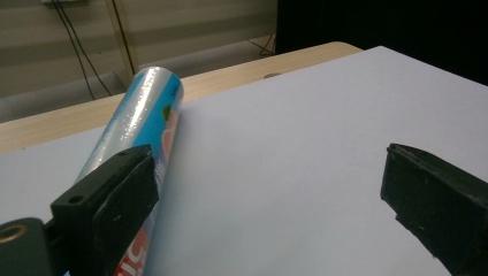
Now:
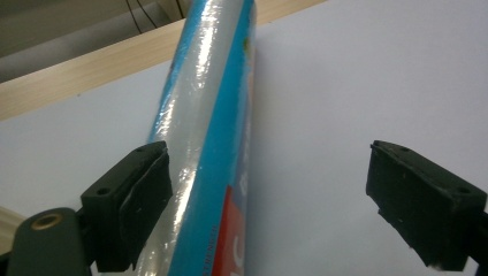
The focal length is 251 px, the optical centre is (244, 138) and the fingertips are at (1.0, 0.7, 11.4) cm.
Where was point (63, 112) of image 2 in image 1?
[5, 163]
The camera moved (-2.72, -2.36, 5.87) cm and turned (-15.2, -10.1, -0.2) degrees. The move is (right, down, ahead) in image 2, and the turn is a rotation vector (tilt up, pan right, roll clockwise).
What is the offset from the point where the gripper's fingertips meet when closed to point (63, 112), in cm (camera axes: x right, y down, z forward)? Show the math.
Same point in image 1: (5, 163)
Lens distortion: small
Corrected for the turn = (5, 163) rotated by (15.2, 10.1, 0.2) degrees = (76, 96)
Parallax in y = 96 - 112 = -16 px
Pixels from centre = 96 - 138 = -42 px
Depth = (focal length * move down - pixels from centre * move ahead) / parallax = (251 * (-2.36) - (-42) * 5.87) / (-16) = (-592.36 - (-246.54)) / (-16) = -345.82 / (-16) = 21.6 cm
Right of the camera = (x - centre x) * depth / focal length = (63 - 244) * 21.6 / 251 = -15.6 cm
Down from the camera = (y - centre y) * depth / focal length = (112 - 138) * 21.6 / 251 = -2.2 cm
From the fingertips = (right, down, depth) - fingertips = (-15.6, -2.2, 21.6) - (1.0, 0.7, 11.4) = (-16.6, -2.9, 10.2) cm
If I closed now, would that point be between the fingertips? no
